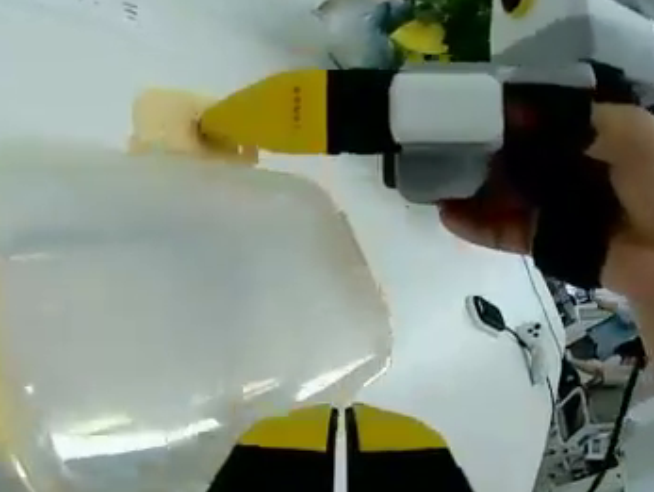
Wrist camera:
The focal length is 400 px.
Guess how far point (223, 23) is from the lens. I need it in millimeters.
365 mm, roughly.

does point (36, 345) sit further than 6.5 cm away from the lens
yes

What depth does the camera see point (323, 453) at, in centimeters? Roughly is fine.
9 cm, roughly.

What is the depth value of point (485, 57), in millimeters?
That's 368 mm.

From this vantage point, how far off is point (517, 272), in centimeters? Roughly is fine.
It's about 98 cm away.

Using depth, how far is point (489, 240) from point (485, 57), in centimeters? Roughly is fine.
They're about 31 cm apart.

